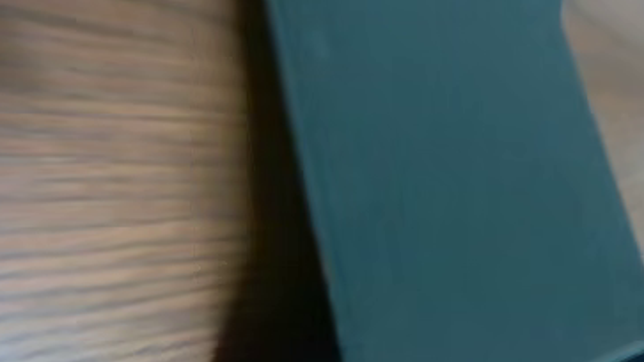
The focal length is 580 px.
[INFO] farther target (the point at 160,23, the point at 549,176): The point at 549,176.
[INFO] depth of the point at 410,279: 170 mm.
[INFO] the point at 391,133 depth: 189 mm.
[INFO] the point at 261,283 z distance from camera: 213 mm.
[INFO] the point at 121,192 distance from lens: 181 mm.
